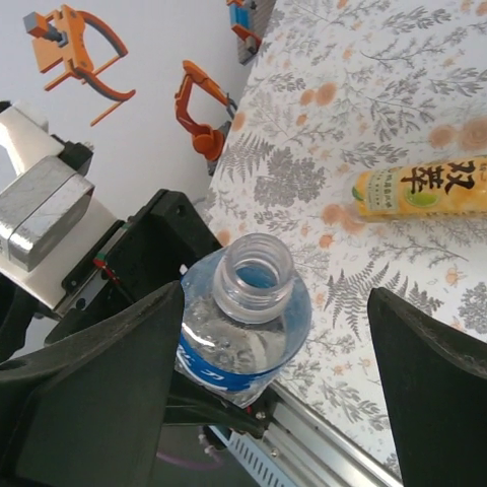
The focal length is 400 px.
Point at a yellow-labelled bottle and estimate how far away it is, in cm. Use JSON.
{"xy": [477, 185], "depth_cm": 37.1}
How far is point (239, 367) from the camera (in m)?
0.17
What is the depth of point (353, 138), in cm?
56.9
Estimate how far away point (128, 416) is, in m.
0.10
